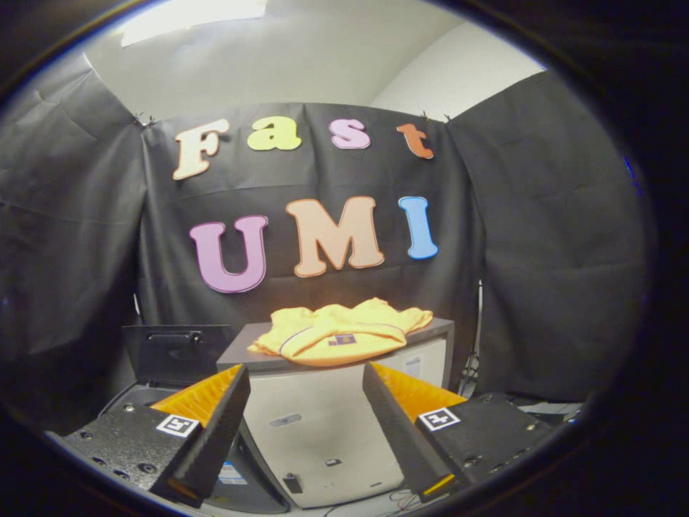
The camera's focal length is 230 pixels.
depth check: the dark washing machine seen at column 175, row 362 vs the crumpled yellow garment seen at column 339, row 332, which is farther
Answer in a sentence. Of the dark washing machine seen at column 175, row 362 and the crumpled yellow garment seen at column 339, row 332, the more remote from the camera is the dark washing machine.
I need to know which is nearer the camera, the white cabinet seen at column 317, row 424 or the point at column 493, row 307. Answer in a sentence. Comparing the white cabinet seen at column 317, row 424 with the point at column 493, row 307, the nearer to the camera is the white cabinet seen at column 317, row 424.
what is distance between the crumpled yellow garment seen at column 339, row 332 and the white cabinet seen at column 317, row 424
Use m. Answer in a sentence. The vector from the crumpled yellow garment seen at column 339, row 332 to the white cabinet seen at column 317, row 424 has a length of 0.191 metres.
